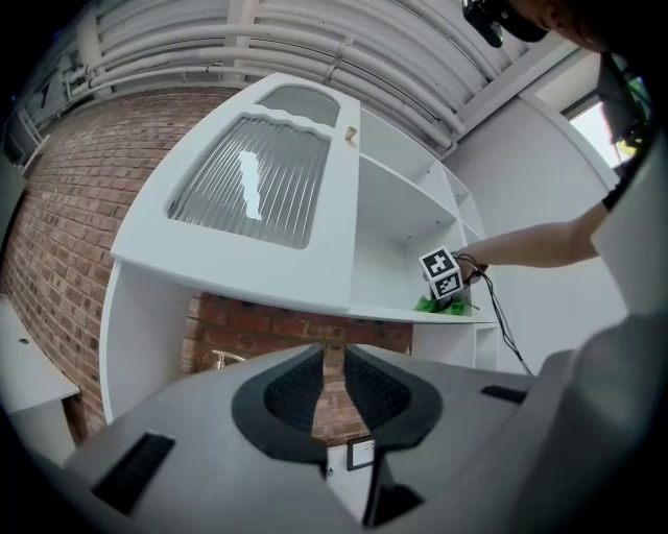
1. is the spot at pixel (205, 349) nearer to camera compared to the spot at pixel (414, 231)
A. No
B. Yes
B
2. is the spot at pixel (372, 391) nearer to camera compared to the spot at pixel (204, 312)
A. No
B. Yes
B
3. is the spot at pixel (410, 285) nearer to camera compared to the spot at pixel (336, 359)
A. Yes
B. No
B
